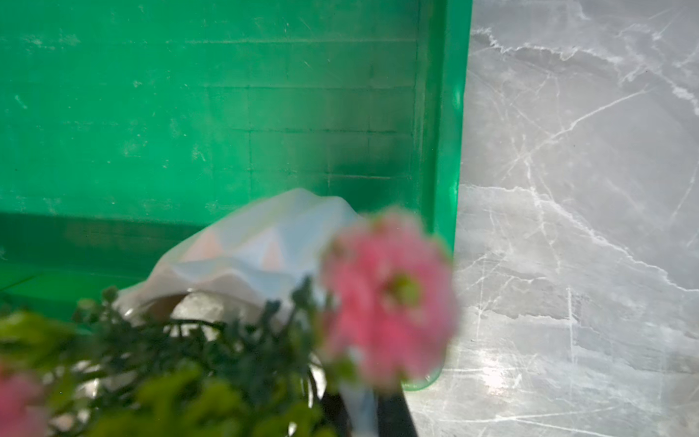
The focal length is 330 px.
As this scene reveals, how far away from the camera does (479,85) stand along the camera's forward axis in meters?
0.19

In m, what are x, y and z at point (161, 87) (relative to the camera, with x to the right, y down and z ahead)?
(-0.130, -0.085, 0.231)

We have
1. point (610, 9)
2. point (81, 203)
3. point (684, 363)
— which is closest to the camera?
point (610, 9)

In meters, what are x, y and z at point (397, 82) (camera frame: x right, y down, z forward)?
(0.031, -0.079, 0.201)

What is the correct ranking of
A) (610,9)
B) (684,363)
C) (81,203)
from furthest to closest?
(81,203) → (684,363) → (610,9)

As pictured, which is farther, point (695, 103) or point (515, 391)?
point (515, 391)

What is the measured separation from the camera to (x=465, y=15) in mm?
145

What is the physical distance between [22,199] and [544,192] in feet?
1.27

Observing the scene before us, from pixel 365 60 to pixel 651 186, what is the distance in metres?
0.19

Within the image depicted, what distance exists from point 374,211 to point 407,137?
5.0 cm

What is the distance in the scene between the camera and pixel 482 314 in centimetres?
22.5

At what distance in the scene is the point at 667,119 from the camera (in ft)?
0.59

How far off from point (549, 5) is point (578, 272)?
15.2 centimetres

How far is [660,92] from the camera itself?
0.580 ft

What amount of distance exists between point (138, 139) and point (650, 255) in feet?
1.15

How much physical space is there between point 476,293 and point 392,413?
0.16 meters

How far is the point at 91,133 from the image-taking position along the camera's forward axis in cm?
25.0

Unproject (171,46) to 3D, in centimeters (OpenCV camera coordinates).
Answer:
(-12.0, -10.9, 22.4)

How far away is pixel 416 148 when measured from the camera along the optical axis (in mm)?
209

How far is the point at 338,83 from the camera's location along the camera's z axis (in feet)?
0.68

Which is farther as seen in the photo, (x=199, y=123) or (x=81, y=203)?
(x=81, y=203)

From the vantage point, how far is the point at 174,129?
23.6 cm

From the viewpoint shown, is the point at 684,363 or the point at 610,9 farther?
the point at 684,363
